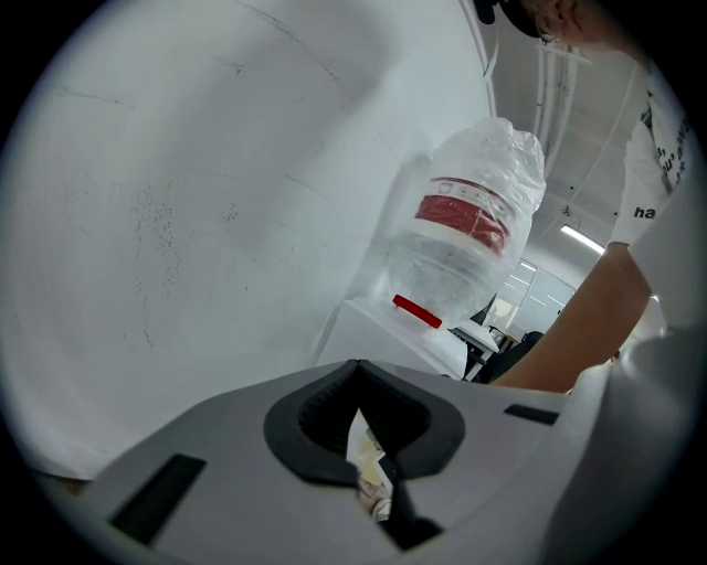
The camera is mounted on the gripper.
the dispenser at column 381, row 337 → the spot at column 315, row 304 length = 14.8 cm
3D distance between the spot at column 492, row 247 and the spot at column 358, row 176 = 27.0 cm
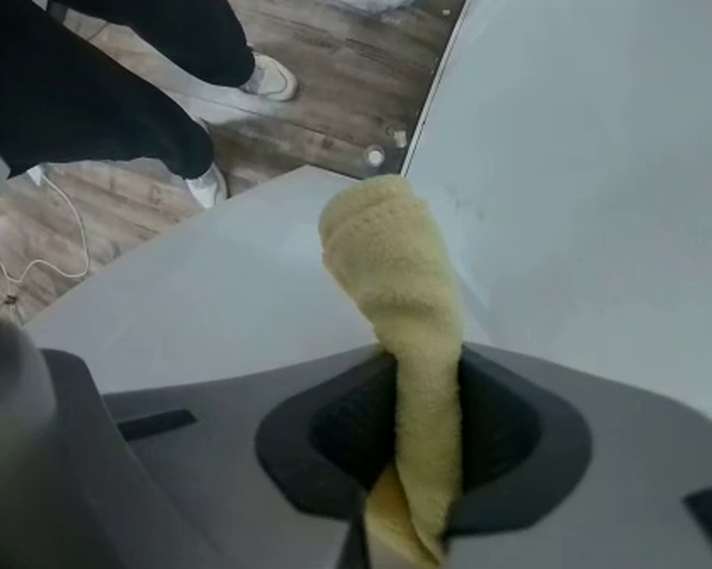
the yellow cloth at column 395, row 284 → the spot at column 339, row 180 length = 62.5 cm
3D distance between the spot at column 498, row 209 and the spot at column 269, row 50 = 82.4 cm
